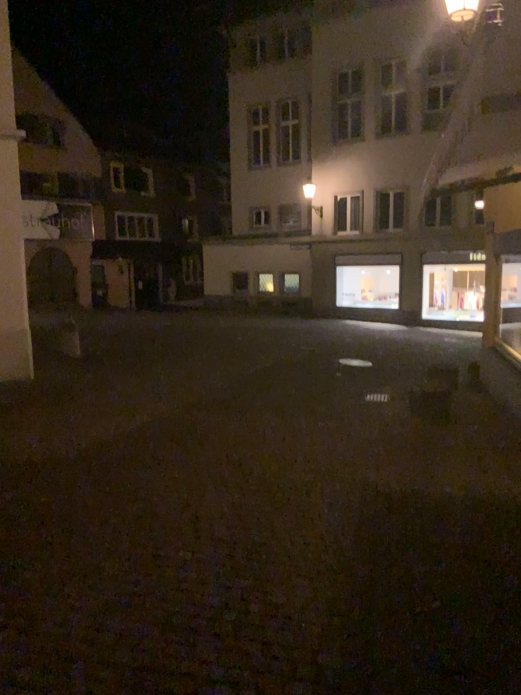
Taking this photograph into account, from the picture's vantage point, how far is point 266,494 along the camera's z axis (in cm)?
437

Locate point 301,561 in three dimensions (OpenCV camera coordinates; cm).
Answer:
(24, 129, 336)

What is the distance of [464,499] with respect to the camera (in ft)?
14.3

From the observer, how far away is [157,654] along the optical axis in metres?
2.43

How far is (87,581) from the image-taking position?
2.97 m

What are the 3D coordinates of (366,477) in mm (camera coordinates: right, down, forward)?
(879, 1134, 4758)

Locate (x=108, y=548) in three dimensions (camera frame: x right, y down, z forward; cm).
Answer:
(-88, 121, 336)

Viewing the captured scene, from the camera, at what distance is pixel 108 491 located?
4262 mm

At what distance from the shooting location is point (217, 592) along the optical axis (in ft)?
9.70

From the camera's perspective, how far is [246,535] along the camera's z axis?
12.1 ft

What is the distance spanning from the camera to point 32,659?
2.34 m

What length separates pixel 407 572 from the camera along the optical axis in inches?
129

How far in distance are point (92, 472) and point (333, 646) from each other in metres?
2.67

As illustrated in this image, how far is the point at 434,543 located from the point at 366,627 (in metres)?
1.13
